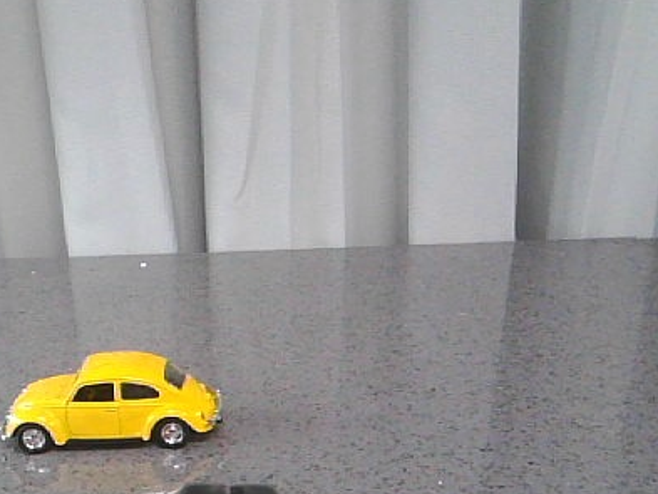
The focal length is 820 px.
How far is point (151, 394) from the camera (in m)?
0.399
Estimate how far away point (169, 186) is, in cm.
72.0
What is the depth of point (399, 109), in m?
0.699
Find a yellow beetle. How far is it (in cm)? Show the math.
Pixel: (126, 394)
Endpoints: (14, 404), (220, 397)
Span in pixels = √((220 - 14)² + (404 - 397)²) = 206 px
Actual span ≈ 10.2 cm
Depth = focal length · actual span / span in pixels = 820 · 10.2 / 206 = 40.6 cm
